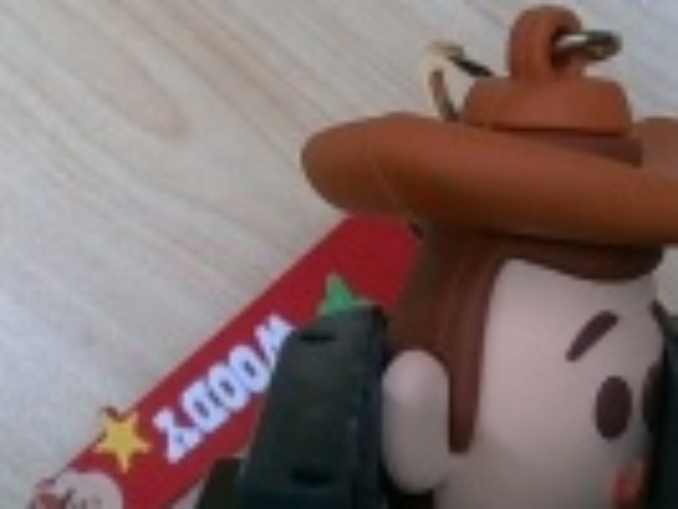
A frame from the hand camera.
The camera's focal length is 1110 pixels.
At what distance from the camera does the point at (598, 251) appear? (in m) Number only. 0.090
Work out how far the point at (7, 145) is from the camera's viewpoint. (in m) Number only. 0.211
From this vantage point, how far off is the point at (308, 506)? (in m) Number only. 0.073
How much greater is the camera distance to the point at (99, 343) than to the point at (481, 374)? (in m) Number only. 0.118
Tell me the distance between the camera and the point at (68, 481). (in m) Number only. 0.190
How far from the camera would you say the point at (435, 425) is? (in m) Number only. 0.089
